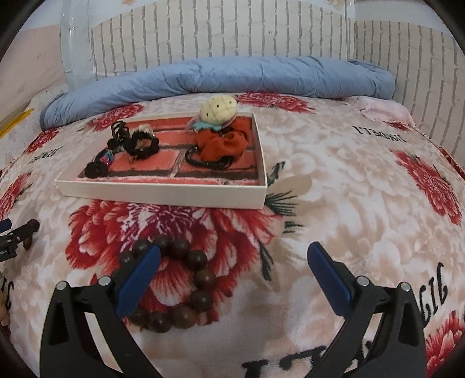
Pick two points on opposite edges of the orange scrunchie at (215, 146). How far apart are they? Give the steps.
True size ≈ 7.8 cm
Edges: (197, 145), (250, 134)
Size in pixels = √((250 − 197)² + (145 − 134)²) = 54 px
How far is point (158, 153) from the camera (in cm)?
28.7
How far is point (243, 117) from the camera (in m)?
0.356
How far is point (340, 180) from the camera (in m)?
0.227
